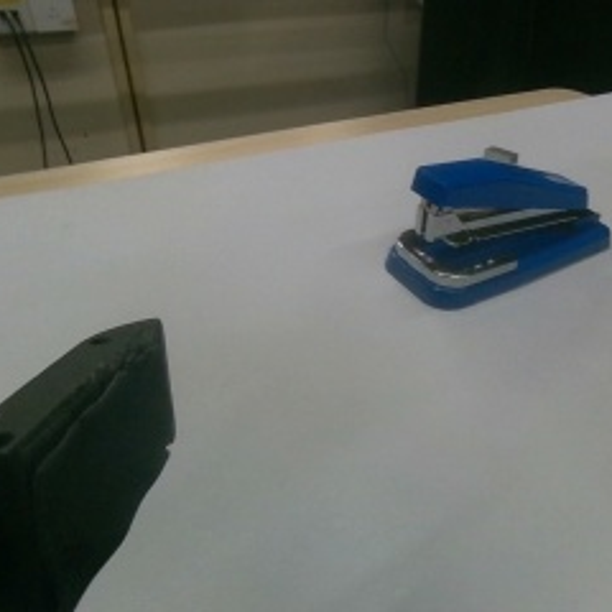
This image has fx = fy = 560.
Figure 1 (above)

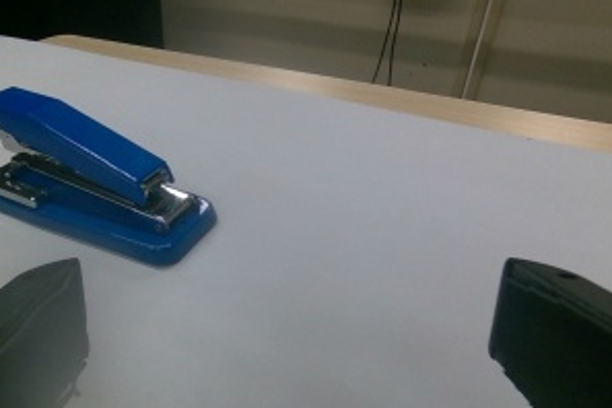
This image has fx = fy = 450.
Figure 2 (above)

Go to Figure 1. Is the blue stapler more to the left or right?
right
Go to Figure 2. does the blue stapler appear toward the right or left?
left
